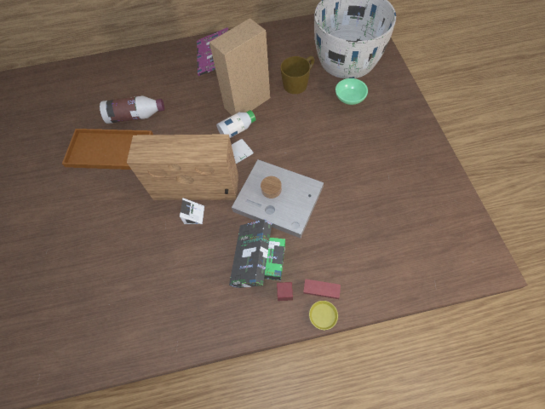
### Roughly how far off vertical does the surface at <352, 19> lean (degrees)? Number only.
10

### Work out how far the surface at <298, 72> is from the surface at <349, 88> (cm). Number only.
14.5

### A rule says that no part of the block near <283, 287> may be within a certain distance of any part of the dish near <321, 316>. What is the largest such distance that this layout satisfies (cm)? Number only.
3.8

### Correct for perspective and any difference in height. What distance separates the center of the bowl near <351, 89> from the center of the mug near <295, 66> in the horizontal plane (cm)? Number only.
15.2

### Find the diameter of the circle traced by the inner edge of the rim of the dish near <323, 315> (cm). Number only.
5.3

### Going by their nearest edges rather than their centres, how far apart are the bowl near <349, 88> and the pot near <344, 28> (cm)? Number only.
1.7

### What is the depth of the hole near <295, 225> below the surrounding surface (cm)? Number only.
0.4

